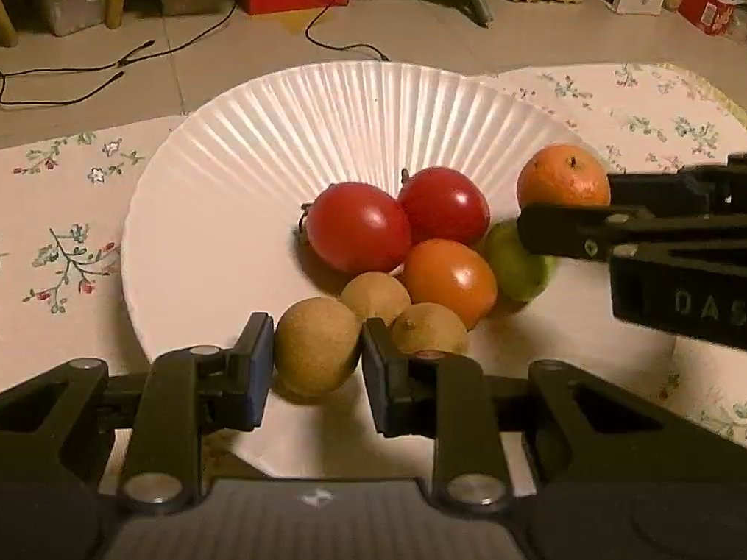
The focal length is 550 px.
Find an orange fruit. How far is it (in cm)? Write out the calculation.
Pixel: (449, 279)
Edges: (406, 257), (496, 302)
Span in pixels = sqrt((496 - 406)^2 + (302 - 257)^2) = 101 px
Real span: about 3.7 cm
Depth = focal length * real span / span in pixels = 550 * 3.7 / 101 = 20.1 cm
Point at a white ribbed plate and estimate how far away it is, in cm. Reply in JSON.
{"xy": [260, 141], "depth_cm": 23.4}
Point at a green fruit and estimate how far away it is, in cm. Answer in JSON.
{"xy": [517, 266], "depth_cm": 19.1}
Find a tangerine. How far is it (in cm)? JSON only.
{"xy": [563, 178], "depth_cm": 17.8}
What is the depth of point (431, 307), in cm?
17.4
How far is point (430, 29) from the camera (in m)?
1.096
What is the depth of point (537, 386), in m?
0.086
